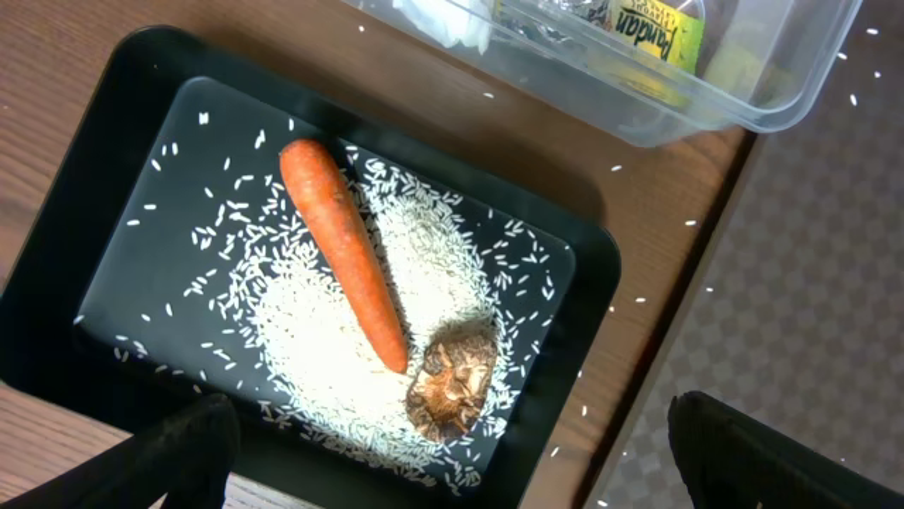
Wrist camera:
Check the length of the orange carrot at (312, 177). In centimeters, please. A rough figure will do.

13

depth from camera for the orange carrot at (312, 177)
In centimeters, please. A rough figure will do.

23

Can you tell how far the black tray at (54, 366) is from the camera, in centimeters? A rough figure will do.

24

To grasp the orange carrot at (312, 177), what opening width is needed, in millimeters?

24

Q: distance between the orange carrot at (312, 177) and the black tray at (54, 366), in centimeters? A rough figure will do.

17

